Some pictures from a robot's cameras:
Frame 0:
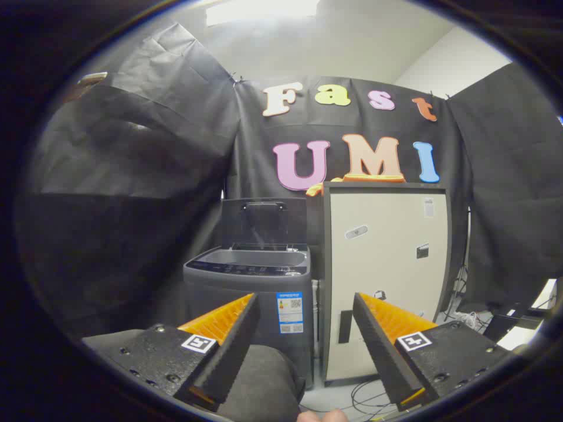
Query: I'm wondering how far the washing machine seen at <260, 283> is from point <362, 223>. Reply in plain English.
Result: It's about 0.299 m.
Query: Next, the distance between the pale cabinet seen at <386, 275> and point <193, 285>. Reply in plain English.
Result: Around 0.517 m, point to point.
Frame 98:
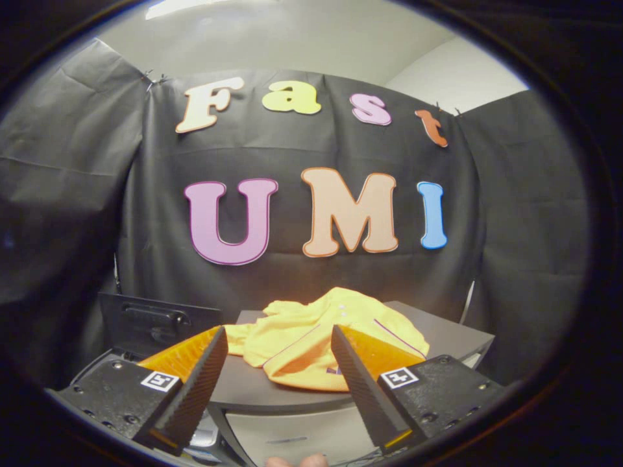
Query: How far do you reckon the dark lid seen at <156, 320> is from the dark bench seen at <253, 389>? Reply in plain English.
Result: The distance is about 0.351 m.
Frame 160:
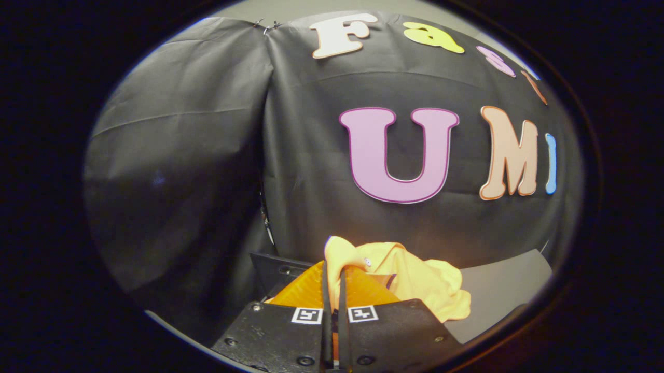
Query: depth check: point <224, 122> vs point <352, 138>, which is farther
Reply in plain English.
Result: Point <352, 138>, it's more distant.
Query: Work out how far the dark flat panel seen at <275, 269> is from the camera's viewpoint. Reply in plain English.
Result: Depth: 0.328 m.
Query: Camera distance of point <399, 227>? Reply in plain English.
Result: Somewhere near 0.469 m.
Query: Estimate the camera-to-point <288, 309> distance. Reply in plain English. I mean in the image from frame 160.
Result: Depth: 0.060 m.
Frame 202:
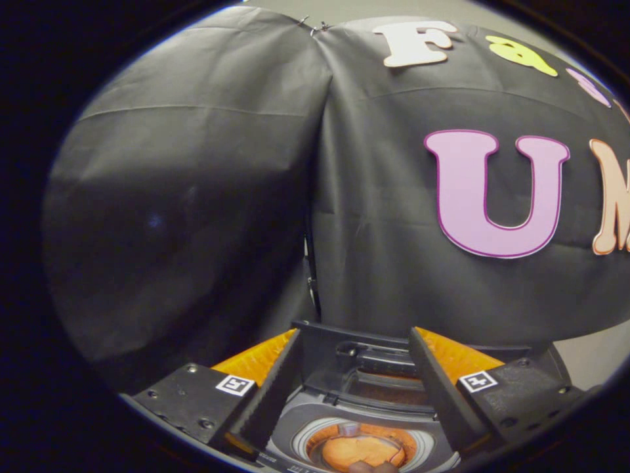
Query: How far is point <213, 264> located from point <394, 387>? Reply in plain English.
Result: Best guess: 0.348 m.
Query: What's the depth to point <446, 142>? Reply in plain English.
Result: 0.329 m, roughly.
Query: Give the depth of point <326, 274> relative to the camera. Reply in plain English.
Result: Estimated at 0.466 m.
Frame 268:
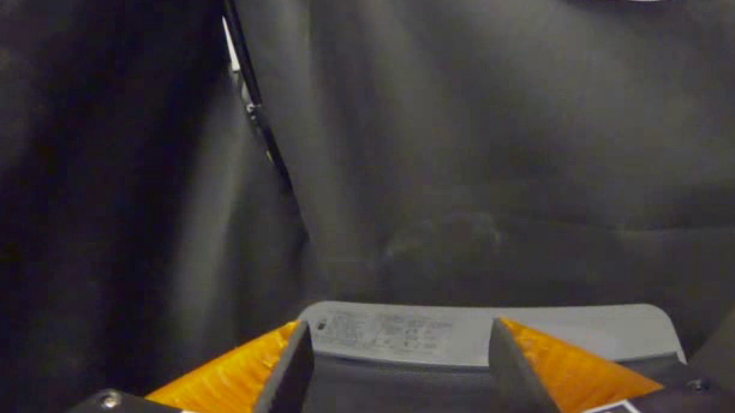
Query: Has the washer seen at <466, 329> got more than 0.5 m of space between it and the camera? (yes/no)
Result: no
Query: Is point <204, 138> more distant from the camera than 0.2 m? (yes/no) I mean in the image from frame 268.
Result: yes
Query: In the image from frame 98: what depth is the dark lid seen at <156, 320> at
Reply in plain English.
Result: Roughly 0.337 m from the viewpoint.
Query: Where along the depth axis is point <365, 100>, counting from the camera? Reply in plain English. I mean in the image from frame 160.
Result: I'd say 0.380 m.
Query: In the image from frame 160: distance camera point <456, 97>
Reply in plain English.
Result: Estimated at 0.283 m.
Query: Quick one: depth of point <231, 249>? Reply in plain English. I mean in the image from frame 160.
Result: 0.390 m, roughly.
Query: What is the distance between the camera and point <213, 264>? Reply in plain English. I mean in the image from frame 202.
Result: 0.295 m, roughly.
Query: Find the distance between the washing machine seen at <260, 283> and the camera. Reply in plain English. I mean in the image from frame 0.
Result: The camera is 0.440 m from the washing machine seen at <260, 283>.
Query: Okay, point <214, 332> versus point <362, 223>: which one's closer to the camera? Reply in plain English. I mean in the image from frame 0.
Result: Point <214, 332> is nearer the lens.
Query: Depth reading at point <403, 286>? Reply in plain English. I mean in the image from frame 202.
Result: Around 0.436 m.
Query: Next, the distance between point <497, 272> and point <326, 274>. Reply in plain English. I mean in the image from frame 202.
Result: Just about 0.371 m.
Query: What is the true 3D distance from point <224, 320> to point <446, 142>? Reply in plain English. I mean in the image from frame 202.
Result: Around 0.560 m.
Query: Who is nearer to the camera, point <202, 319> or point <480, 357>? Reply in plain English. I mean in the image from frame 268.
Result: That would be point <480, 357>.
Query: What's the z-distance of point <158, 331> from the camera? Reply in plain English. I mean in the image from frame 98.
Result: Somewhere near 0.342 m.
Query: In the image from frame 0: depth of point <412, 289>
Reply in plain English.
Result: The camera is 0.387 m from point <412, 289>.
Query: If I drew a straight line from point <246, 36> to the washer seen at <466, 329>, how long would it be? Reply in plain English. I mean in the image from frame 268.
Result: approx 0.315 m
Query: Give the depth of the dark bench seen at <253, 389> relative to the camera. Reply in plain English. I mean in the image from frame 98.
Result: The dark bench seen at <253, 389> sits about 0.142 m away.
